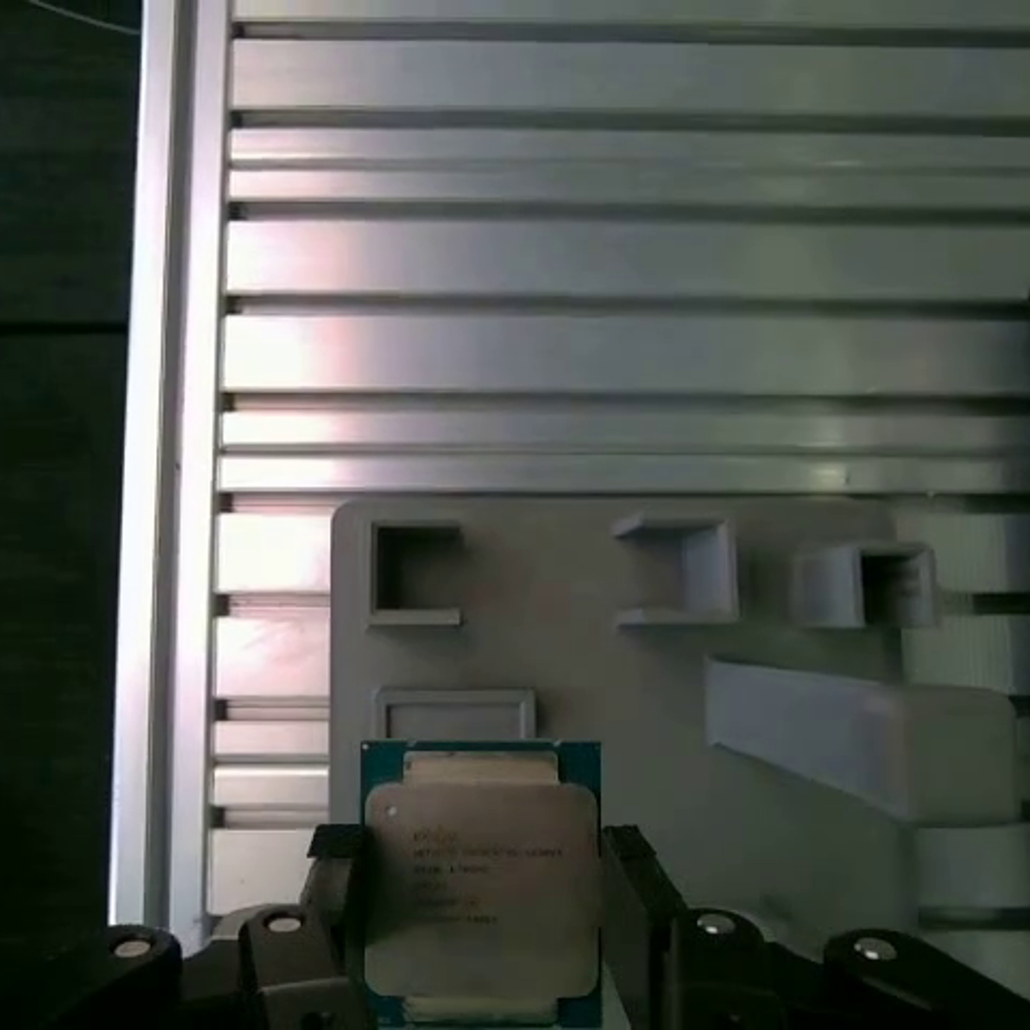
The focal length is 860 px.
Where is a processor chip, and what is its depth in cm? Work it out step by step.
Pixel: (483, 913)
Edges: (374, 884), (597, 884)
Size in the image = 597 - 374 = 223 px
Physical size ≈ 4.0 cm
Depth = focal length × physical size / size in the image = 860 × 4.0 / 223 = 15.4 cm
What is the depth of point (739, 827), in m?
0.315
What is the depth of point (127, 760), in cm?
32.1
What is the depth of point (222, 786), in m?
0.322
